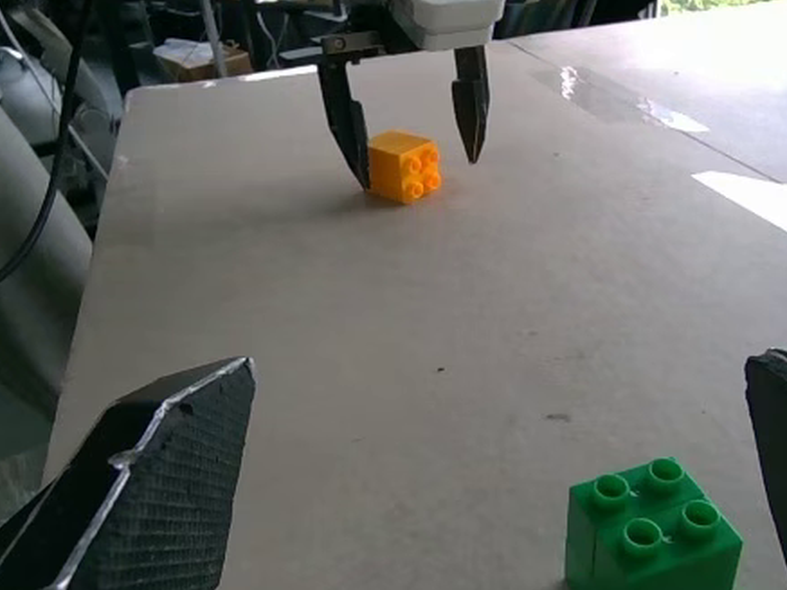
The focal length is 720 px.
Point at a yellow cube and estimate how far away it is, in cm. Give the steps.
Location: (407, 166)
Edges: (404, 132), (404, 204)
Span in pixels = 204 − 132 = 72 px
Actual span ≈ 4.4 cm
Distance = focal length × actual span ÷ span in pixels = 720 × 4.4 ÷ 72 = 44.0 cm
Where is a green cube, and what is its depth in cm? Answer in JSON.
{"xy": [651, 558], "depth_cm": 16.3}
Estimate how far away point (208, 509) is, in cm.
8.3
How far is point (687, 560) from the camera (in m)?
0.162
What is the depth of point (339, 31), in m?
0.392
